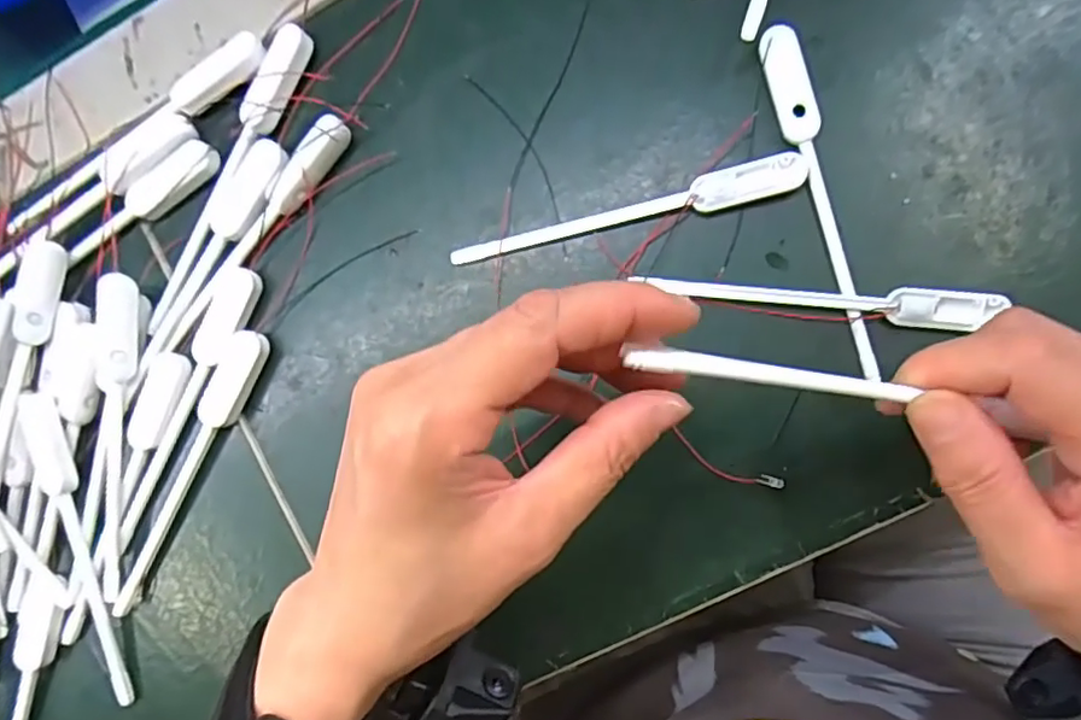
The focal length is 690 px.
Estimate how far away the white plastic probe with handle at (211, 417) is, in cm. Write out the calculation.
Opposite edges: (257, 332), (114, 617)
True size ≈ 14.1 cm
Size in the image = √((257 - 114)² + (617 - 332)²) = 319 px
Distance from the camera = focal length × true size / size in the image = 690 × 14.1 / 319 = 30.5 cm
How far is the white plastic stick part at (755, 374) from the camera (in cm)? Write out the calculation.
Opposite edges: (622, 355), (923, 393)
True size ≈ 8.8 cm
Size in the image = √((923 - 622)² + (393 - 355)²) = 303 px
Distance from the camera = focal length × true size / size in the image = 690 × 8.8 / 303 = 20.0 cm
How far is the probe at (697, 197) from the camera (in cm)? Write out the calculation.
Opposite edges: (451, 264), (808, 163)
True size ≈ 15.2 cm
Size in the image = √((808 - 451)² + (264 - 163)²) = 371 px
Distance from the camera = focal length × true size / size in the image = 690 × 15.2 / 371 = 28.3 cm
